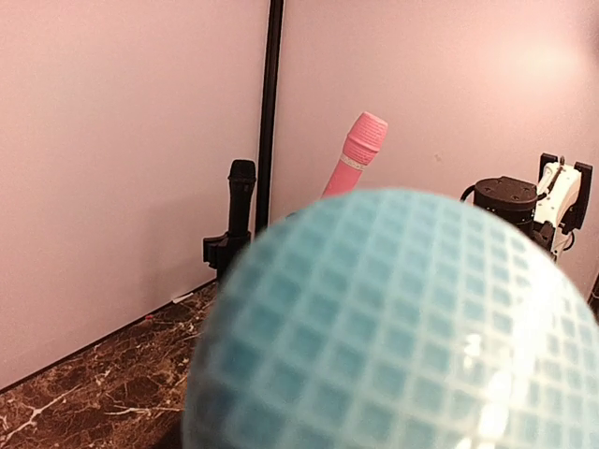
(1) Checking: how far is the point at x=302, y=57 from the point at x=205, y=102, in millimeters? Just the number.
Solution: 329
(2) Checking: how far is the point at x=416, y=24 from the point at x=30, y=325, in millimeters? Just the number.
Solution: 1079
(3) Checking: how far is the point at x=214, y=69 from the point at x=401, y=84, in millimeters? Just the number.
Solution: 466
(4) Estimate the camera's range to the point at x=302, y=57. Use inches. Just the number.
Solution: 33.2
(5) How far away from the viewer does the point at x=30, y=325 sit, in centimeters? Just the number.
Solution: 44.2
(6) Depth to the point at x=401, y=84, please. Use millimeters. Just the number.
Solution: 724
